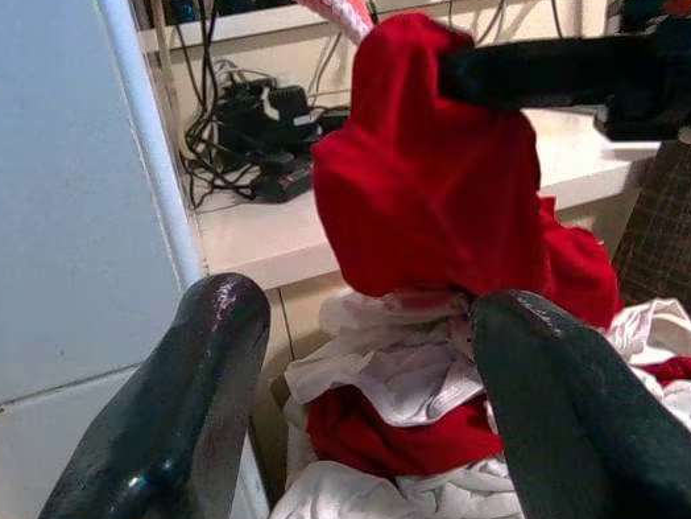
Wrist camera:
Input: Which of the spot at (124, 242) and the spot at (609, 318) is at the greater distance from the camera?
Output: the spot at (609, 318)
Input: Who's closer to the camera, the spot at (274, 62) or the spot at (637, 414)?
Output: the spot at (637, 414)
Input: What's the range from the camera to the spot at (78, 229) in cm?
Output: roughly 22.4 cm
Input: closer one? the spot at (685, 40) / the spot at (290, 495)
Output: the spot at (685, 40)
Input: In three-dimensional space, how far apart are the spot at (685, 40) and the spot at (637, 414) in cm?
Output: roughly 21.0 cm
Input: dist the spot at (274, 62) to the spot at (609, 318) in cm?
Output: roughly 74.3 cm
